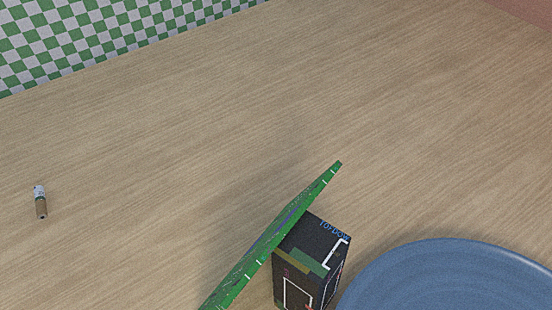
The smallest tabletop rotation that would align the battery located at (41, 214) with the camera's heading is 25 deg.
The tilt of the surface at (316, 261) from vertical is 90 deg.
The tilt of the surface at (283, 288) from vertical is 0 deg.
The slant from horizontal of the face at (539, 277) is 24 deg.
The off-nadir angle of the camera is 40 deg.
